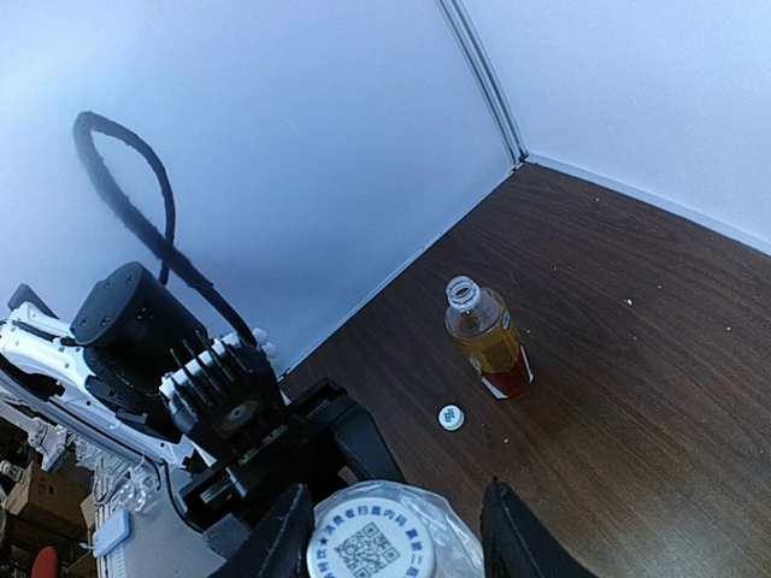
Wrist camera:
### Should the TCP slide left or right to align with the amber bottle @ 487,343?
Right.

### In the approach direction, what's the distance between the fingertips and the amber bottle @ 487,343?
277mm.

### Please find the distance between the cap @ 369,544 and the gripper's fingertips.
16mm.

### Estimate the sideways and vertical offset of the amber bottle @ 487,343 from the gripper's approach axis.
92mm right; 123mm down.

